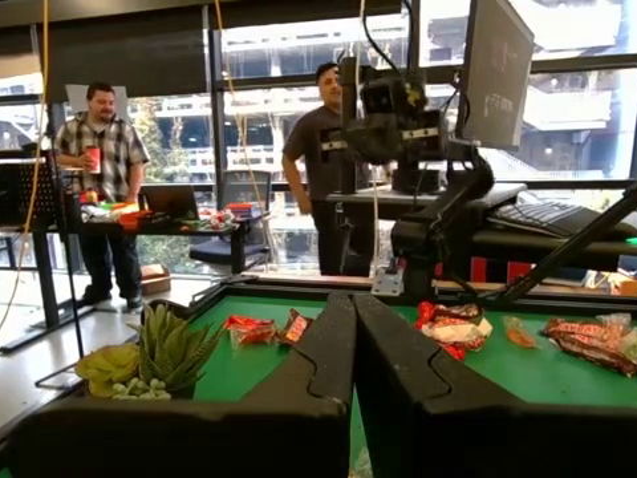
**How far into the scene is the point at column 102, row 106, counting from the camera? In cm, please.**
About 276.2 cm.

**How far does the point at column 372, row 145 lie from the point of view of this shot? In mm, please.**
About 562 mm.

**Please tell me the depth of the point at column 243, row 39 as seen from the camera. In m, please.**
About 3.368 m.

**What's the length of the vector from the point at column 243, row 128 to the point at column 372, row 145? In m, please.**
About 3.119 m.

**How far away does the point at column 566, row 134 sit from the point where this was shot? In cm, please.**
About 323.4 cm.

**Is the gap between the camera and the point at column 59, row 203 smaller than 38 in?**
No.

